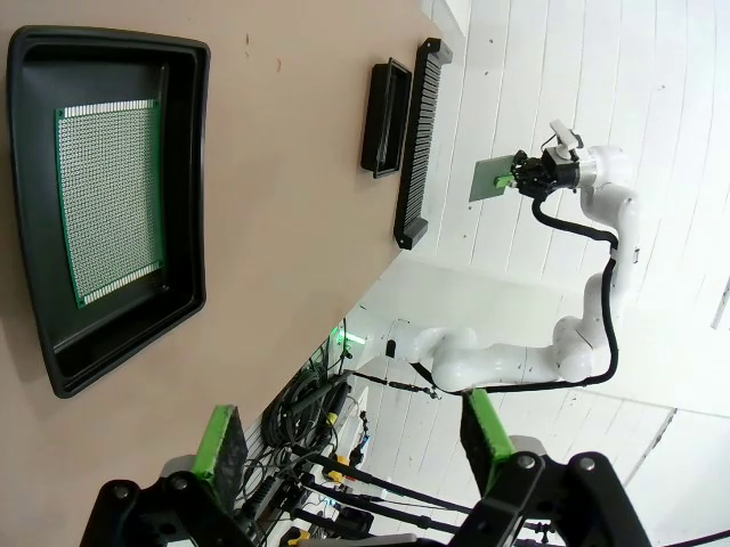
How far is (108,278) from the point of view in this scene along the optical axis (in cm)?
22.8

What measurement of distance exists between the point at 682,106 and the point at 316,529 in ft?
7.801

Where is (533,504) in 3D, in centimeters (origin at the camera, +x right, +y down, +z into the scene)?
(4.3, 5.8, 8.9)

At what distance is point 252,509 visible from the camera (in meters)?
0.816

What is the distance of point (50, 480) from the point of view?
190 mm

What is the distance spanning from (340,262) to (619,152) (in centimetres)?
65.6

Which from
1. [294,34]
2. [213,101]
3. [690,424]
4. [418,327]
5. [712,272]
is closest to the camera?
[213,101]

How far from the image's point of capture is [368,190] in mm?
683

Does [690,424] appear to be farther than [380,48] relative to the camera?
Yes

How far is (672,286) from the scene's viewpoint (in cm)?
173.2

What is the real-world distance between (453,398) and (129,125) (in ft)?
8.001

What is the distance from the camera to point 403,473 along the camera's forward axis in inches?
108.09

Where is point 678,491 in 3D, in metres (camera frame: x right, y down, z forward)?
(2.312, 1.564, 2.095)

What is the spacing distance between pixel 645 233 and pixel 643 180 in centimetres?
26.4

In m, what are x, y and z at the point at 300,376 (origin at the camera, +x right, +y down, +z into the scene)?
(-0.147, 0.227, 0.937)

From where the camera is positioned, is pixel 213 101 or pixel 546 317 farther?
pixel 546 317

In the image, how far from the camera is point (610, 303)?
786 mm

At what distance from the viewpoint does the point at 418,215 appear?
105.6cm

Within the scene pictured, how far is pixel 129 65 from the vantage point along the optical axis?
0.195 metres

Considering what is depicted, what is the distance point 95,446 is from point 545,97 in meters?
2.086

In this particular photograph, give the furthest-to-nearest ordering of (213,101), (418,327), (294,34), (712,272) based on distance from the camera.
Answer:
(712,272), (418,327), (294,34), (213,101)

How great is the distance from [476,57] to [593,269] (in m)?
1.207
